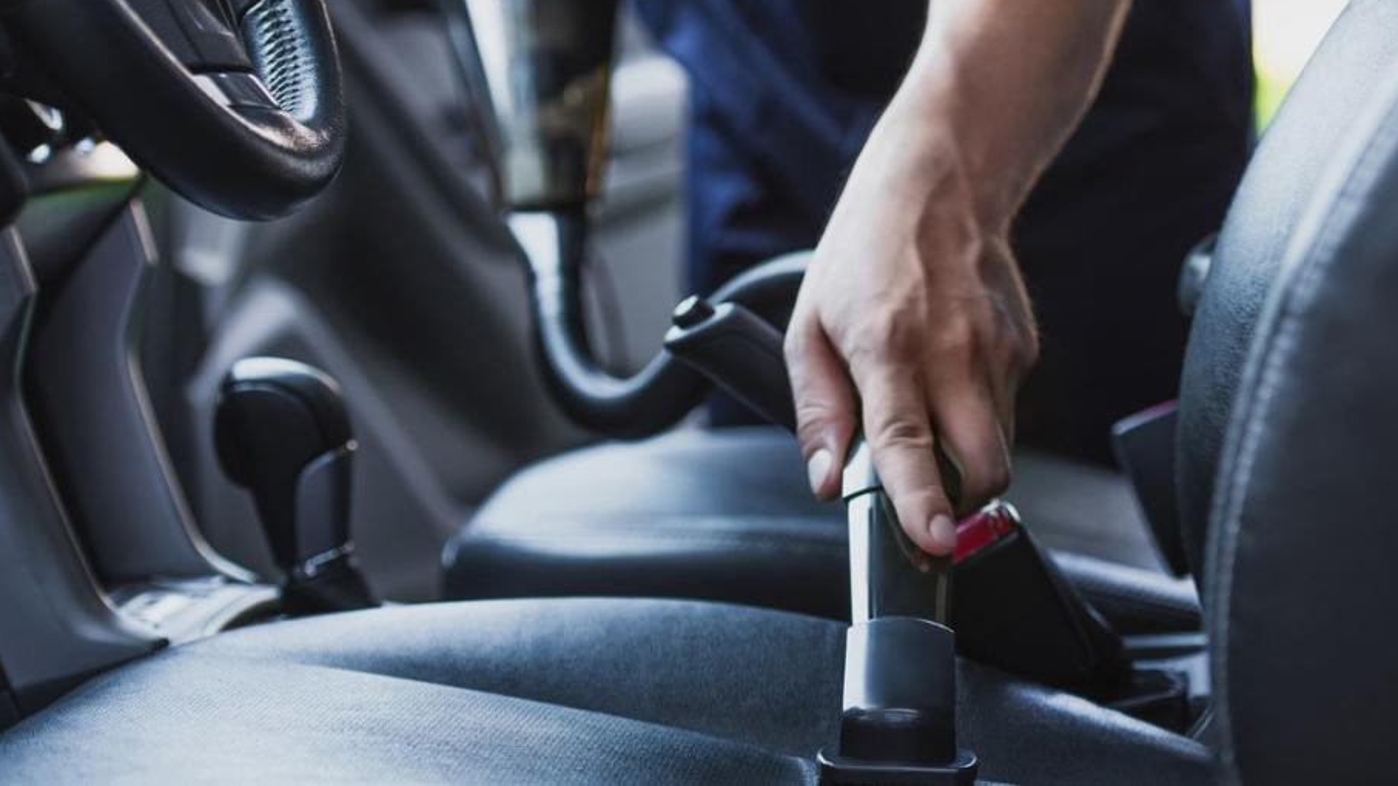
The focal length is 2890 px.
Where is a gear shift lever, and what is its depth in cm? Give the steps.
Pixel: (296, 476)
Edge pixels: (261, 359), (333, 611)
Size in the image = sqrt((333 - 261)^2 + (611 - 359)^2) = 262 px
Physical size: about 14.8 cm
Depth = focal length * physical size / size in the image = 2890 * 14.8 / 262 = 163.3 cm
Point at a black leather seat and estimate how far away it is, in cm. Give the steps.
Pixel: (768, 532)
Edge pixels: (475, 521), (1187, 584)
Size in the image = sqrt((1187 - 475)^2 + (584 - 521)^2) = 715 px
Physical size: about 43.7 cm
Depth = focal length * physical size / size in the image = 2890 * 43.7 / 715 = 176.6 cm
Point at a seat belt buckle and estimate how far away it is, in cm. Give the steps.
Pixel: (1028, 611)
Edge pixels: (957, 529), (1108, 697)
Size in the image = sqrt((1108 - 957)^2 + (697 - 529)^2) = 226 px
Physical size: about 11.5 cm
Depth = focal length * physical size / size in the image = 2890 * 11.5 / 226 = 147.1 cm
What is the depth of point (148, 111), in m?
1.221
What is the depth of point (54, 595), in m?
1.523
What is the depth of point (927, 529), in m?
1.341
